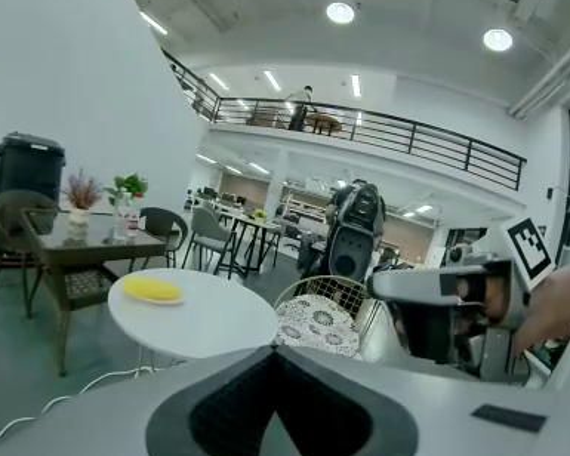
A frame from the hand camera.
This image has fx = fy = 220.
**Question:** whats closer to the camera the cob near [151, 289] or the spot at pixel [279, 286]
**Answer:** The cob near [151, 289].

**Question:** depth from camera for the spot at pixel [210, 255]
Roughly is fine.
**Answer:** 10 ft.

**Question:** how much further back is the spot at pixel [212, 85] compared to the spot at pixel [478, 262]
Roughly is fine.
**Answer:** 18 ft.

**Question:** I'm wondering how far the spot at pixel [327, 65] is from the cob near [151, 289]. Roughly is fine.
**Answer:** 18 ft.

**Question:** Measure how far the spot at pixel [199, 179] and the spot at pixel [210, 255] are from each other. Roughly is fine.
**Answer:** 10 ft.

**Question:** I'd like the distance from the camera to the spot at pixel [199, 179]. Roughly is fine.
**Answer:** 18 ft.

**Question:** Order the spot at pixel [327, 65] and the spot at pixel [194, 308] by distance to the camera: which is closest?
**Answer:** The spot at pixel [194, 308].

